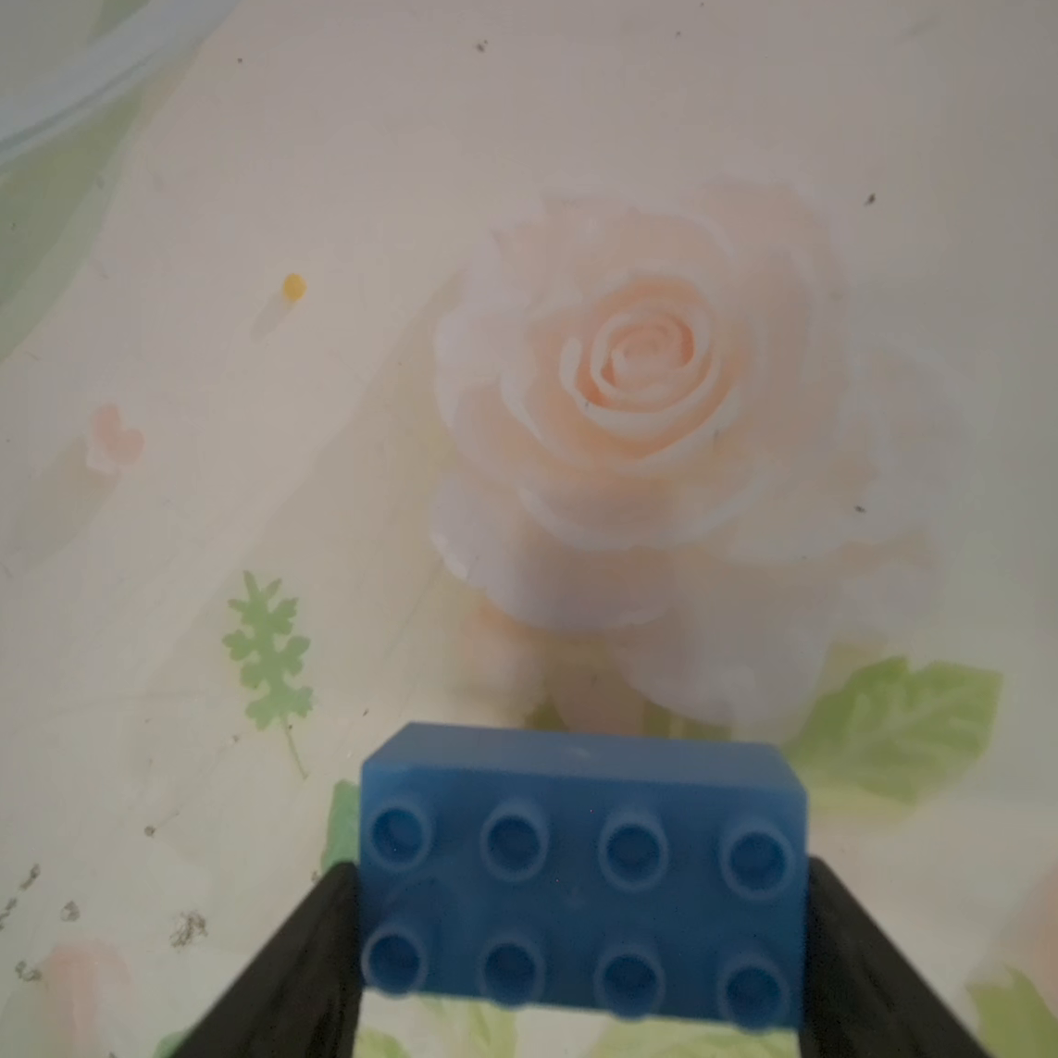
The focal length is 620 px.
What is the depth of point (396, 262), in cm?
15.1
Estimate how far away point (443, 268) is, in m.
0.149
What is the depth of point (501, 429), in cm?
14.7
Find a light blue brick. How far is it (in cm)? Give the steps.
Pixel: (587, 870)
Endpoints: (360, 862), (806, 889)
Size in pixels = sqrt((806 - 360)^2 + (889 - 862)^2) = 447 px
Physical size ≈ 6.1 cm
Distance from the camera = focal length * physical size / size in pixels = 620 * 6.1 / 447 = 8.5 cm
